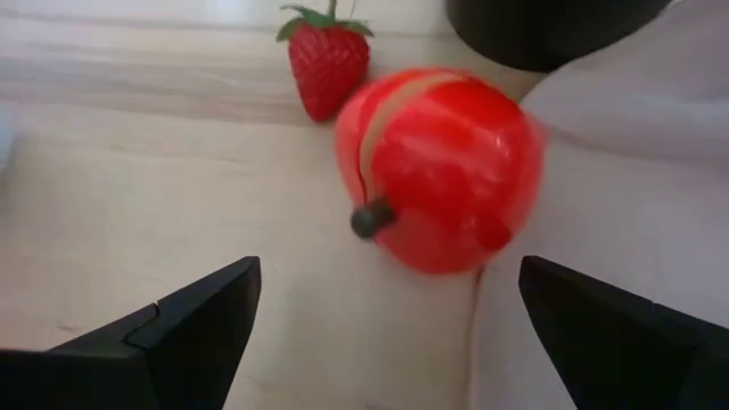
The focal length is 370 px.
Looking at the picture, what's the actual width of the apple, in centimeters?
5.2
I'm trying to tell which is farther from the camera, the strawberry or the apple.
strawberry
